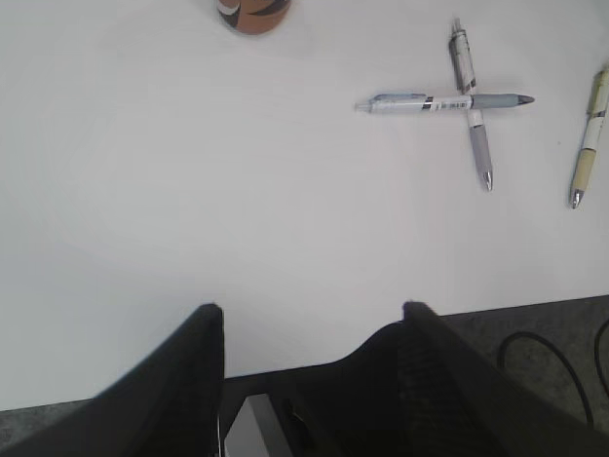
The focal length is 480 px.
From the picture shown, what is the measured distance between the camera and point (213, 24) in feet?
1.183

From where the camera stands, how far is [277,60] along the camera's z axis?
37.1 cm

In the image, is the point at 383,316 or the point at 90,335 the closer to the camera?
the point at 90,335

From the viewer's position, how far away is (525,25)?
425 mm

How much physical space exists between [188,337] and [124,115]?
0.283 m

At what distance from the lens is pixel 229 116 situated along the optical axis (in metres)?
0.358

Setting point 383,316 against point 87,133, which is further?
point 383,316

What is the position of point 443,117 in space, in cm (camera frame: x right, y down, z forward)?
(11.7, -9.3, 40.1)

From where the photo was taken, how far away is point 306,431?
778mm

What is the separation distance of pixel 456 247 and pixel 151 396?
1.153 feet

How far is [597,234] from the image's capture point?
429 millimetres

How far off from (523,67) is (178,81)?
297 mm

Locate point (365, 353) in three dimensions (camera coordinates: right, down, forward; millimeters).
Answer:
(47, 96, 375)

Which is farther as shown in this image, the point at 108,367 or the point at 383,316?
the point at 383,316

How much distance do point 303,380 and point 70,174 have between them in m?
0.478

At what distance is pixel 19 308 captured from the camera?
319 mm

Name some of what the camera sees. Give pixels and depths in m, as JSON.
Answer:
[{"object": "dark floor", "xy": [548, 354], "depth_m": 1.273}]

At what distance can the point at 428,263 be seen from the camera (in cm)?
39.0
